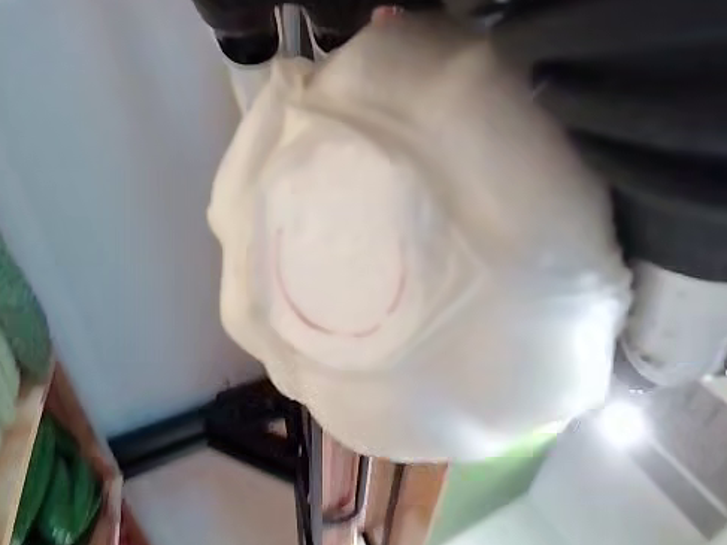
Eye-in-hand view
Q1. What distance separates point (671, 156) from the camera?
A1. 5.5 centimeters

Q2. What's the camera depth reading for point (230, 324)?
A2. 9.5 centimeters

Q3. Point (448, 351) to point (402, 115), how far?
A3. 4.0 centimeters

Q4. Along the viewing direction, how far away is point (402, 115)?
A4. 7.3 centimeters

